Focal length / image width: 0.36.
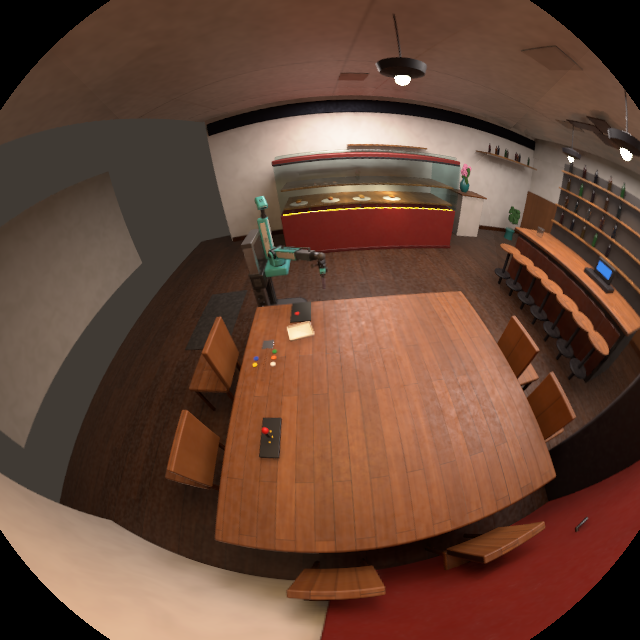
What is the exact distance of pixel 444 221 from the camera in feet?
13.093

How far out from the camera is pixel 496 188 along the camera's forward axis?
177.22 inches

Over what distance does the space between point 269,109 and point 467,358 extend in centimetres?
574.6

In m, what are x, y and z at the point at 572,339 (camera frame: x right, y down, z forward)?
(3.265, 0.252, 1.672)

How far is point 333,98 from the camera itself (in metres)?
3.387

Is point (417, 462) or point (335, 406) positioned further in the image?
point (335, 406)

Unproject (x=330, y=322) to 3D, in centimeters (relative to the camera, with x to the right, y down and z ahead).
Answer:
(8.7, 2.1, 191.2)

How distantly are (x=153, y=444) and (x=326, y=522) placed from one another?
212.7 centimetres

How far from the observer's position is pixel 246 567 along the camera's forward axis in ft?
3.236

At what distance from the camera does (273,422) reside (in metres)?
1.276

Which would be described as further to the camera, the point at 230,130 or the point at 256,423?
the point at 230,130

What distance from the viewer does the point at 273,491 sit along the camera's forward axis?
976 millimetres

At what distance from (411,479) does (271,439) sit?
0.818 m

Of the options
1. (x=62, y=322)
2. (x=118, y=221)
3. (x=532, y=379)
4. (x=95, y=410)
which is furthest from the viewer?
(x=118, y=221)

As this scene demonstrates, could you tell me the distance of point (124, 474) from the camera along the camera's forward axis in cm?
147.2

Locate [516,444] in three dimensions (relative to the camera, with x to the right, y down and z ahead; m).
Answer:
(1.233, 0.781, 0.919)

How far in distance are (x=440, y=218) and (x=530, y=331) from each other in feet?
9.191

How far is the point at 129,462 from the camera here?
1.593 metres

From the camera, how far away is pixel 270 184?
4.792 metres

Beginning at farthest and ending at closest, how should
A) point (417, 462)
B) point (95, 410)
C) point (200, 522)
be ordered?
1. point (95, 410)
2. point (200, 522)
3. point (417, 462)

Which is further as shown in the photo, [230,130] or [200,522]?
[230,130]

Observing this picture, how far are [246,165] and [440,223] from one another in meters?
4.558

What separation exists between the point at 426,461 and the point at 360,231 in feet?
13.366
